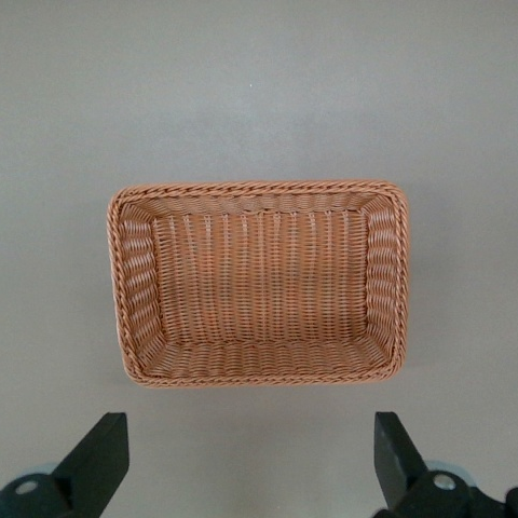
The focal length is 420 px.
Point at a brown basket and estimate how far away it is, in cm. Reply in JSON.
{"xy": [255, 283], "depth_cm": 54.2}
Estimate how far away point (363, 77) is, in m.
0.504
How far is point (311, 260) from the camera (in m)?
0.539
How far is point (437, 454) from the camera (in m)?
0.585
